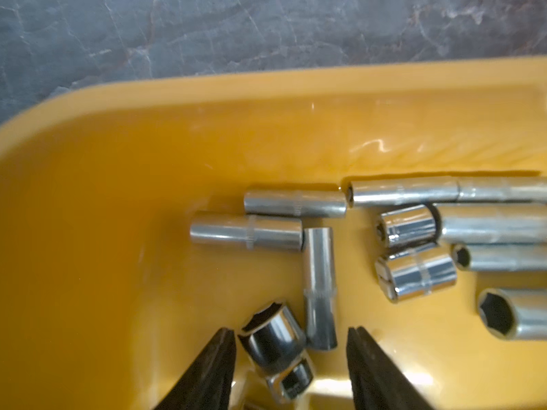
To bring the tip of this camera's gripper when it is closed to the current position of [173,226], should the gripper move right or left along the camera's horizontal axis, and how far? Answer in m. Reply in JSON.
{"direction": "left", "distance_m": 0.054}

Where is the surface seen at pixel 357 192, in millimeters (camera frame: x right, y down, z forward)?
(37, -5, 99)

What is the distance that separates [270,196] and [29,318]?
0.083 metres

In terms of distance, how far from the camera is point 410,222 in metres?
0.094

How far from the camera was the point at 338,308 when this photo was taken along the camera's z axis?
0.347ft

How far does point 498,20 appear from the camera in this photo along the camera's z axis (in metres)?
0.112

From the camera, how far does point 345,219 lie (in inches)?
4.23

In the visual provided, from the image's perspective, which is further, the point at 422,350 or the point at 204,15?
the point at 204,15

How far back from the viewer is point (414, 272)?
8.8cm

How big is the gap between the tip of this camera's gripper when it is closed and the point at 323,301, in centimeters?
1.9

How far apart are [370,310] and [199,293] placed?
8.1 cm

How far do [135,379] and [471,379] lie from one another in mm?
153

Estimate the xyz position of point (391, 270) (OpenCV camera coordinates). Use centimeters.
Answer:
(4.8, 2.5, 8.9)

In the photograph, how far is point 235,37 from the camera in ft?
0.399

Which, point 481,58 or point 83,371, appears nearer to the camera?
point 83,371

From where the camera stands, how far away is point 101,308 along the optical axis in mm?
93

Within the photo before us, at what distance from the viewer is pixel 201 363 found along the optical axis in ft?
0.242

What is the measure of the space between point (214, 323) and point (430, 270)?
0.097m

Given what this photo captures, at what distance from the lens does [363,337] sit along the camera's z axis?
0.082m

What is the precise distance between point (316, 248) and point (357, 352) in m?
0.038

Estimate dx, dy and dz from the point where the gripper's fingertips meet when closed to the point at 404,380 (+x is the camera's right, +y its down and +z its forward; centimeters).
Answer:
(3.0, -0.5, -3.3)

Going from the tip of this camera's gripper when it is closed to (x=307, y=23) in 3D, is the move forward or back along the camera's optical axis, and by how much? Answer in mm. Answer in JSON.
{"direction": "forward", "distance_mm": 25}

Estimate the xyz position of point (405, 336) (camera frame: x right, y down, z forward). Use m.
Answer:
(0.062, 0.057, 0.103)

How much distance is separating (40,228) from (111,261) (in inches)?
1.19
